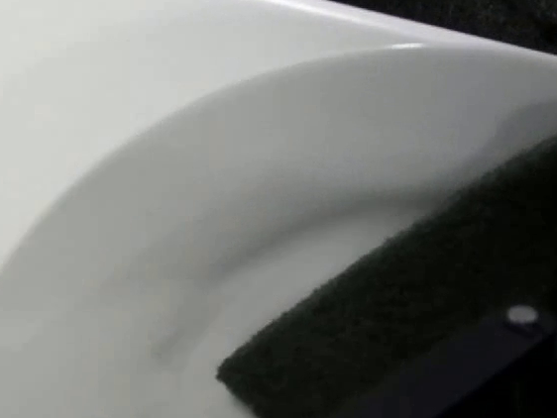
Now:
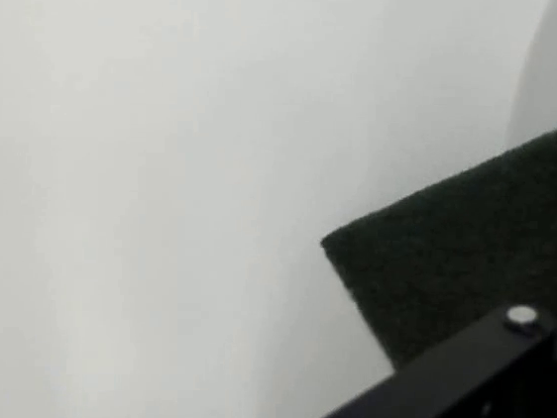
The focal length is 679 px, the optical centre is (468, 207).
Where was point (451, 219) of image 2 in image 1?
moved
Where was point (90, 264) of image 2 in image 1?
out of view
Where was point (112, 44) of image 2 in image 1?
out of view
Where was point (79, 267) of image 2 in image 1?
out of view
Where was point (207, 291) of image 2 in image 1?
out of view
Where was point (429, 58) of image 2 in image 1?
out of view
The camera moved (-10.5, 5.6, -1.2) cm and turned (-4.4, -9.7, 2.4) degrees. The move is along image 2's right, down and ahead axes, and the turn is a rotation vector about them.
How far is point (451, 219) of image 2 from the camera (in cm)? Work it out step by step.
Same point in image 1: it moved, so can't triangulate
Depth ≈ 17.1 cm
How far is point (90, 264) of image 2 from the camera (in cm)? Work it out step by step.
Same point in image 1: out of view, so can't triangulate
Depth ≈ 23.4 cm
